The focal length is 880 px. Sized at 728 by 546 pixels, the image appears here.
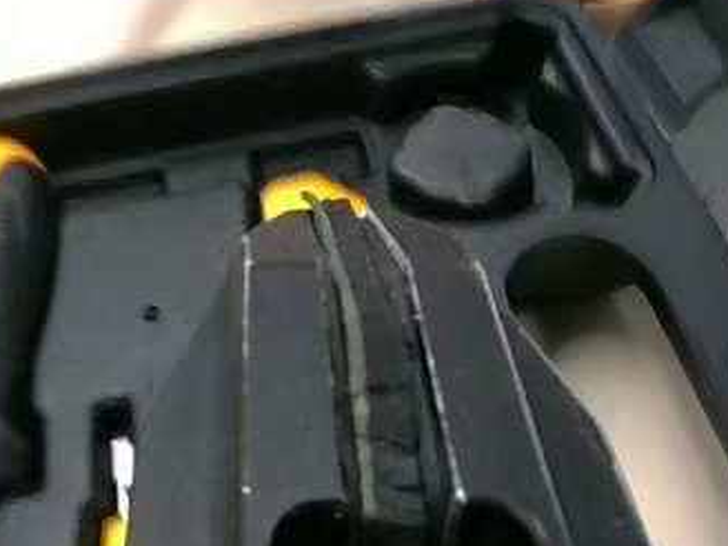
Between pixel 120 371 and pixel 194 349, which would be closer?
pixel 194 349

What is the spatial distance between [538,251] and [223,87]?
80mm

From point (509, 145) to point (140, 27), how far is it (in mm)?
149

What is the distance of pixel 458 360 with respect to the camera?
6.7 centimetres

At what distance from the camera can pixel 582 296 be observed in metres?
0.178

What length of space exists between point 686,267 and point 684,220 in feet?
0.035

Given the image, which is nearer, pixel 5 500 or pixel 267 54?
pixel 5 500

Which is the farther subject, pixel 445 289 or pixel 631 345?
pixel 631 345

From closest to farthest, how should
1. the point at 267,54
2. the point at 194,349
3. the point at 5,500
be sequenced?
the point at 194,349 < the point at 5,500 < the point at 267,54

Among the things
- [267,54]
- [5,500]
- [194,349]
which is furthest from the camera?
[267,54]

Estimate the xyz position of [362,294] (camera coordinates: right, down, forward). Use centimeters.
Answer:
(0.0, 0.2, 7.2)

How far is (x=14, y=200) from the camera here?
0.176m

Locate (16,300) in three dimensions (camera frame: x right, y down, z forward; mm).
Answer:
(-67, 5, 163)

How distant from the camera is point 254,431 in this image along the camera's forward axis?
0.060m

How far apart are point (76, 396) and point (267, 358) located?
100mm

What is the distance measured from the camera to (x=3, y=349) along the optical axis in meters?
0.157

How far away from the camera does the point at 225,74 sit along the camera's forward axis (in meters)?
0.192

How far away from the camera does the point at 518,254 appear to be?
0.519ft

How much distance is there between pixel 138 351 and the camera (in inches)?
6.22

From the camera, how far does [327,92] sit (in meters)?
0.199

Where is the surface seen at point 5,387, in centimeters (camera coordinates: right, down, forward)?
(-6.5, 2.1, 15.2)

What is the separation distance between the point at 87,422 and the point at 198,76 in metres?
0.082
